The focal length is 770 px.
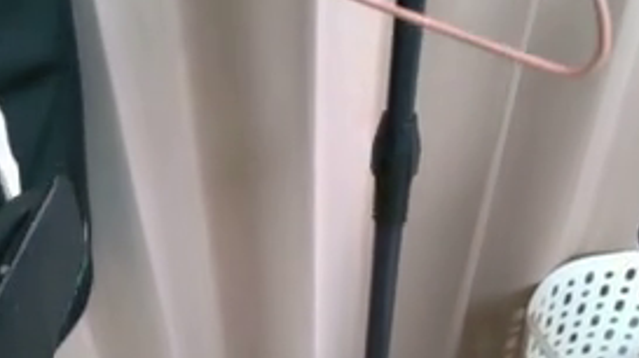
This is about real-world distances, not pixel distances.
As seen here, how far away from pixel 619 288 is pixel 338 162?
26.18 inches

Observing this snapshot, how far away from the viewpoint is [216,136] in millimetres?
810

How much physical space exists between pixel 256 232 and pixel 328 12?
0.282 meters

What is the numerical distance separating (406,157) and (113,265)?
0.356 m

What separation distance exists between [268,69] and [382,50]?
0.551 ft

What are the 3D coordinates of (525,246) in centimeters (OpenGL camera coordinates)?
(29.8, -10.0, -111.1)

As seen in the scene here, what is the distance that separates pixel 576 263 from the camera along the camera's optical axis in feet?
3.967

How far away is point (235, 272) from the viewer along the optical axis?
922 mm

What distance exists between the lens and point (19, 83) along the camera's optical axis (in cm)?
48.2

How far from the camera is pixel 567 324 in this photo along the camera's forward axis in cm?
128.2

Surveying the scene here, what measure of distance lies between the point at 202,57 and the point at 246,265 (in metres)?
0.271

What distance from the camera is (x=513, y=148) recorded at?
979 mm

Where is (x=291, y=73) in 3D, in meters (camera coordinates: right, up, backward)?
(-0.027, 0.097, -0.723)

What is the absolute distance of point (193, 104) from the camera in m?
0.779

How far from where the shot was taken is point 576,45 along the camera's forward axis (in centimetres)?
90.4

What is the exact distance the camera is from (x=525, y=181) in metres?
1.028

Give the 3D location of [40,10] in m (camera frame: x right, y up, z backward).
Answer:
(-0.177, 0.107, -0.492)
